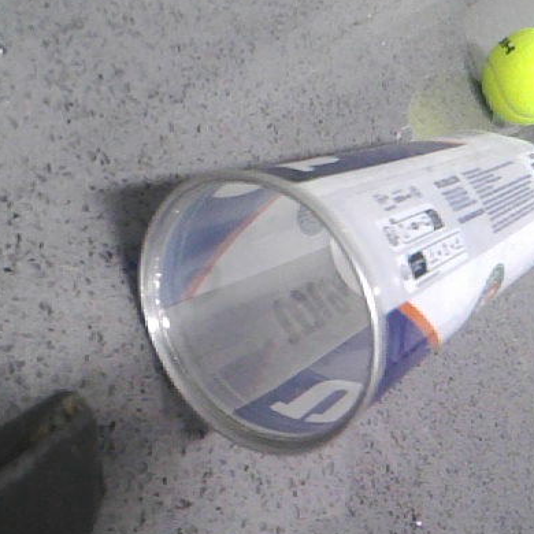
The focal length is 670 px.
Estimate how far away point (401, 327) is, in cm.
16.6
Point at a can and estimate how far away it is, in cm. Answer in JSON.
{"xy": [300, 299], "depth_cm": 24.8}
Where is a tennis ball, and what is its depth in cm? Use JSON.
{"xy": [531, 70], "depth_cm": 45.7}
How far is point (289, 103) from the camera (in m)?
0.284
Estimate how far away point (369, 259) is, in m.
0.158
